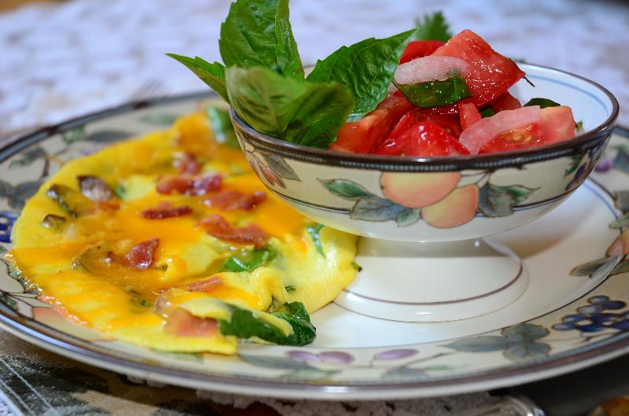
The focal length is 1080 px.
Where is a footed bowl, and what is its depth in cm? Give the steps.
Location: (439, 206)
Opposite edges: (307, 215), (593, 168)
Size in pixels = √((593 − 307)² + (215 − 168)²) = 290 px
Physical size ≈ 9.9 cm
Depth = focal length × physical size / size in pixels = 1080 × 9.9 / 290 = 36.9 cm
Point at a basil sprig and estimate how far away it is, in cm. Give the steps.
Location: (288, 104)
Opposite edges: (228, 87), (344, 122)
Size in pixels = √((344 − 228)² + (122 − 87)²) = 121 px
Physical size ≈ 4.0 cm
Depth = focal length × physical size / size in pixels = 1080 × 4.0 / 121 = 35.7 cm
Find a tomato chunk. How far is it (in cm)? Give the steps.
Location: (422, 142)
Opposite edges: (378, 146), (460, 143)
Size in pixels = √((460 − 378)² + (146 − 143)²) = 82 px
Physical size ≈ 2.7 cm
Depth = focal length × physical size / size in pixels = 1080 × 2.7 / 82 = 35.6 cm
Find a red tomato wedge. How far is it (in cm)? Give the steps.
Location: (535, 132)
Opposite edges: (478, 151), (573, 119)
Size in pixels = √((573 − 478)² + (151 − 119)²) = 100 px
Physical size ≈ 3.4 cm
Depth = focal length × physical size / size in pixels = 1080 × 3.4 / 100 = 36.7 cm
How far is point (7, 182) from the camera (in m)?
0.466
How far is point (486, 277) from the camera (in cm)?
39.9
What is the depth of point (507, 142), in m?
0.365
